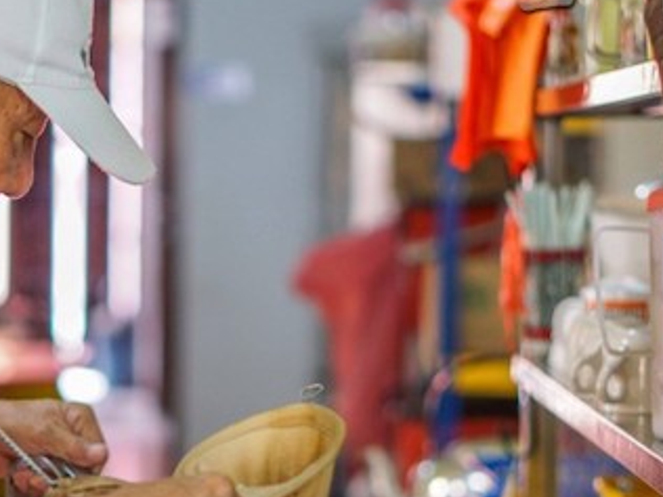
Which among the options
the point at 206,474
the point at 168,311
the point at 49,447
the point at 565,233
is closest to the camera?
the point at 206,474

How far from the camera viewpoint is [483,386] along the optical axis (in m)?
6.68

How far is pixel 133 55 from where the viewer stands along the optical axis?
15471 millimetres

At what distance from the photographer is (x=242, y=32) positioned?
404 inches

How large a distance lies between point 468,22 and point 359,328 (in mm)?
4134

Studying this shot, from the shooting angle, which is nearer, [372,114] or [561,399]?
[561,399]

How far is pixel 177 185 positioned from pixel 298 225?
148 cm

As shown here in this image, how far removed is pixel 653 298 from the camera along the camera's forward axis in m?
2.18

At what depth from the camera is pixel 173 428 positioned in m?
11.9

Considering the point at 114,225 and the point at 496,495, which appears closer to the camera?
the point at 496,495

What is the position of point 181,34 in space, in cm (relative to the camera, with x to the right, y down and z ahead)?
(-83, -118, 1055)

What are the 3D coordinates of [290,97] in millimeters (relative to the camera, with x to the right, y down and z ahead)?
(-218, -800, 10193)

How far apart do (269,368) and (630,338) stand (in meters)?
7.88

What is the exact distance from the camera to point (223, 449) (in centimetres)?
179

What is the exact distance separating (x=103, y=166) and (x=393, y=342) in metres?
6.02

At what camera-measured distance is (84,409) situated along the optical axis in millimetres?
2178

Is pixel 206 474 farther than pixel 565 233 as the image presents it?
No

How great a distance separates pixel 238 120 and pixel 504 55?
22.4ft

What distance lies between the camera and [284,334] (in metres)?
10.2

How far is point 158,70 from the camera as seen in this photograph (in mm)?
14449

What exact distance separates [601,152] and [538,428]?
4.14 meters

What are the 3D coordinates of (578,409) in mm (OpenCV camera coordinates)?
(314, 206, 2462)

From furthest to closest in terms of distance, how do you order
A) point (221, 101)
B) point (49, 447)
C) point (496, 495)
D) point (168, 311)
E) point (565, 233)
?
point (168, 311) → point (221, 101) → point (496, 495) → point (565, 233) → point (49, 447)
